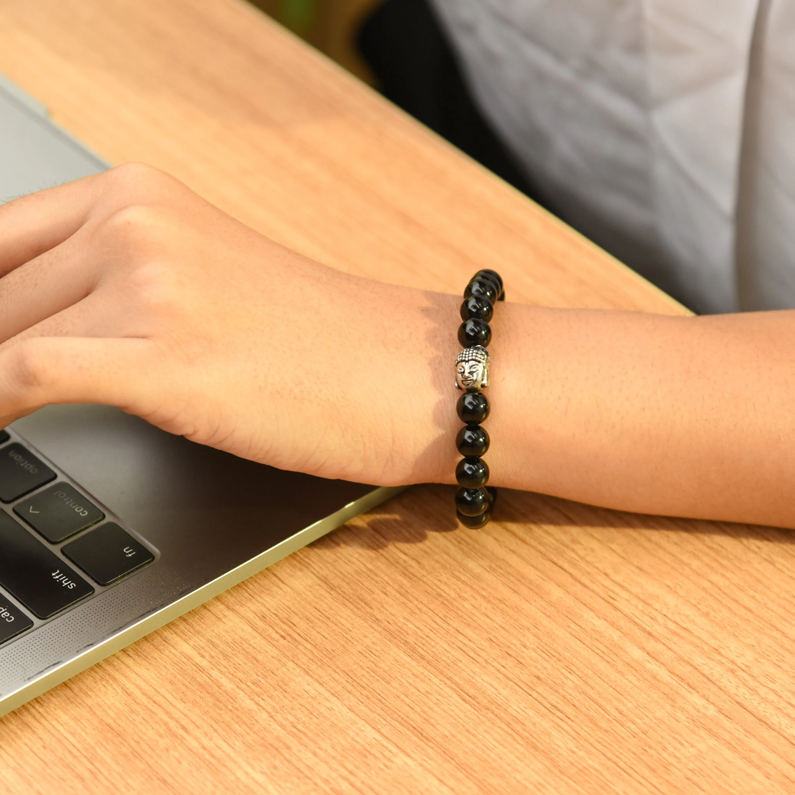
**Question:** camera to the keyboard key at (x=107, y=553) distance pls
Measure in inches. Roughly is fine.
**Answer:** 13in

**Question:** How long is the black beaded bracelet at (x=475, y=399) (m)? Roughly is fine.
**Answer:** 0.06m

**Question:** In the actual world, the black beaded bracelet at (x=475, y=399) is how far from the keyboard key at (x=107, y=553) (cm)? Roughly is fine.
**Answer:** 10cm

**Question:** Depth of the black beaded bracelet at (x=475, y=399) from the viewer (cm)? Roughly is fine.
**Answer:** 34cm

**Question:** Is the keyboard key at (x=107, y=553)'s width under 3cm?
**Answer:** yes

